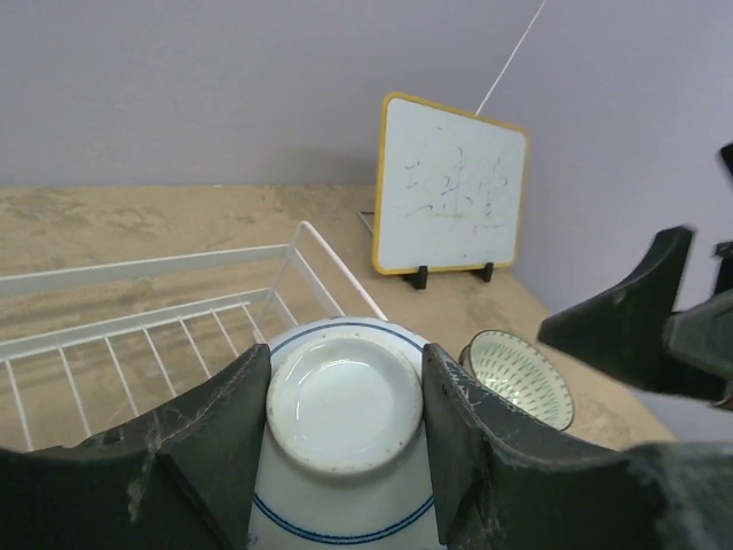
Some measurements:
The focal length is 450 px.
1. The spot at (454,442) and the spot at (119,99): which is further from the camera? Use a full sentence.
Measured from the camera, the farther of the spot at (454,442) and the spot at (119,99) is the spot at (119,99).
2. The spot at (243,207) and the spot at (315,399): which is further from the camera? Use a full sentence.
Measured from the camera, the farther of the spot at (243,207) and the spot at (315,399) is the spot at (243,207).
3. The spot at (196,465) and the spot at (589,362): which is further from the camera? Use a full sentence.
Measured from the camera, the farther of the spot at (196,465) and the spot at (589,362) is the spot at (589,362).
